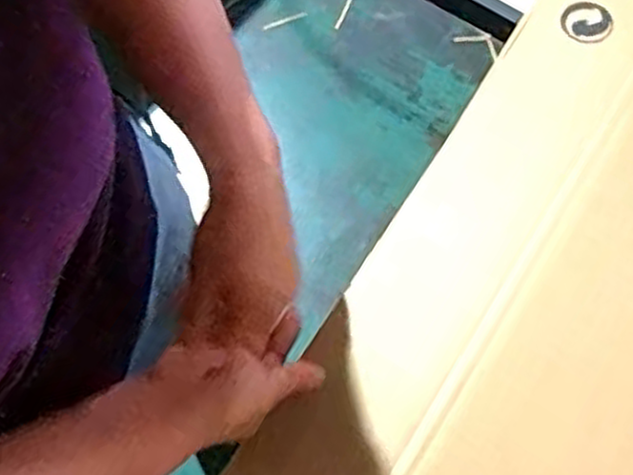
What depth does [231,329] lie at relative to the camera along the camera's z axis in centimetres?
46.2

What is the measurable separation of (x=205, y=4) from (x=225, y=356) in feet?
0.73

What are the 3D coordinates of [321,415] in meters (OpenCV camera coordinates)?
(0.003, 0.119, 0.540)

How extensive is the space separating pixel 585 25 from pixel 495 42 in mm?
964

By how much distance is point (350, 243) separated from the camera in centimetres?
139.8

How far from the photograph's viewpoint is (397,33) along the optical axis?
1.56 m

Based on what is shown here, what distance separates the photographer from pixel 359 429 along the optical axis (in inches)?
21.16

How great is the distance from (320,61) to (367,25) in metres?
0.13

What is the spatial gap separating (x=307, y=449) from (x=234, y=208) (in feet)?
0.61

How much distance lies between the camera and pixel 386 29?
156.6 cm

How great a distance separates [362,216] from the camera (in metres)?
1.42

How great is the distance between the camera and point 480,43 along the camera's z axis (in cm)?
154.7

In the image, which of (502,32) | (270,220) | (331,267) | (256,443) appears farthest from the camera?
(502,32)

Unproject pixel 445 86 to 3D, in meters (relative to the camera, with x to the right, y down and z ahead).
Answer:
(0.263, -0.310, 1.529)

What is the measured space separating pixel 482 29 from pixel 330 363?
118.6 cm

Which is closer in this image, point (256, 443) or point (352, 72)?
point (256, 443)

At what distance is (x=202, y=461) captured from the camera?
52.06 inches

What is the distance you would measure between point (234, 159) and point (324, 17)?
3.986ft

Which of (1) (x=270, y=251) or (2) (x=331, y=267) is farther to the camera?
(2) (x=331, y=267)

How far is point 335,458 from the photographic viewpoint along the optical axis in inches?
21.05

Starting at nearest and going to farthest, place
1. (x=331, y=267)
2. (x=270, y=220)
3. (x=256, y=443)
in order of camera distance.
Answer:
(x=270, y=220) < (x=256, y=443) < (x=331, y=267)

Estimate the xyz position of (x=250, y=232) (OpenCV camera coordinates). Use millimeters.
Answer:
(-39, -4, 445)

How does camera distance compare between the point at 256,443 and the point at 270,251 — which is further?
the point at 256,443
